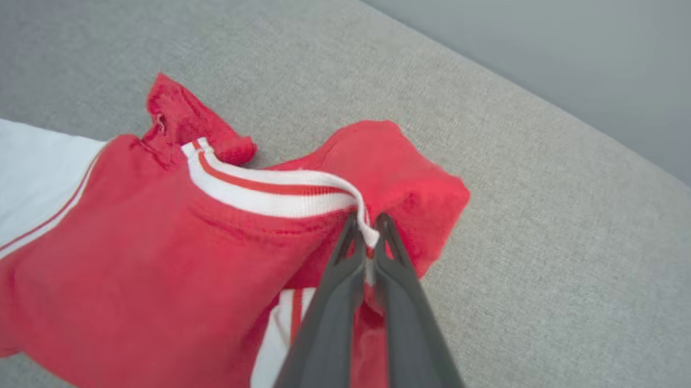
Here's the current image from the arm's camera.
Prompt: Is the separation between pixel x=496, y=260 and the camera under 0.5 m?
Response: Yep.

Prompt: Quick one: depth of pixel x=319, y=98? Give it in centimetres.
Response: 23.2 cm or so.

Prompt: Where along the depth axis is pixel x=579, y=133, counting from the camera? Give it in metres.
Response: 0.255 m, roughly.

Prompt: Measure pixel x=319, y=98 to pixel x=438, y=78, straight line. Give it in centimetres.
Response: I get 10.9 cm.

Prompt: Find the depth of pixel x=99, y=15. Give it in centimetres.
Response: Somewhere near 24.0 cm.

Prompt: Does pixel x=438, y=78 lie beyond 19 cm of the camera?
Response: Yep.

